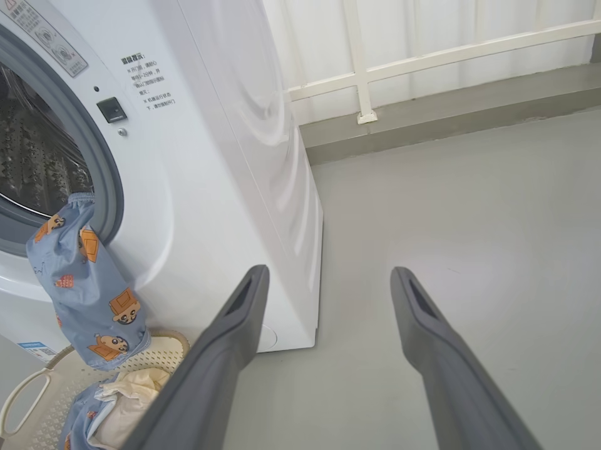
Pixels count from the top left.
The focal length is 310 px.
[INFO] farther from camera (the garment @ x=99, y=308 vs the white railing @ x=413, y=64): the white railing
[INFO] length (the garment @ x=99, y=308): 9.2 inches
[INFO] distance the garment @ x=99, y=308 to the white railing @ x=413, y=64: 42.1 inches
